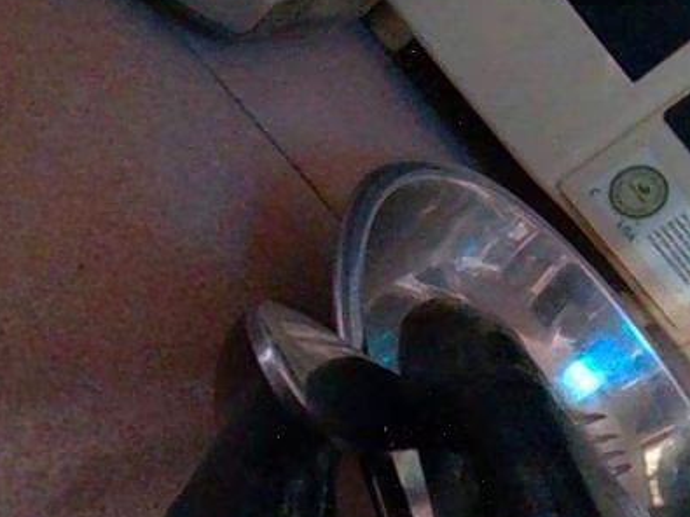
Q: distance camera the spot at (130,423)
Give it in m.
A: 0.109
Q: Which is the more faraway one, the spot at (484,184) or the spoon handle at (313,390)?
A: spot at (484,184)
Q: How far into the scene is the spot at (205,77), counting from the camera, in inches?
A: 7.0
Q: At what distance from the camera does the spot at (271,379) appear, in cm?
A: 8.3
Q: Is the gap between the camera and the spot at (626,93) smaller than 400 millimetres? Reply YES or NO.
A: YES
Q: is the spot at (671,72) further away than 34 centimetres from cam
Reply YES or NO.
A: NO
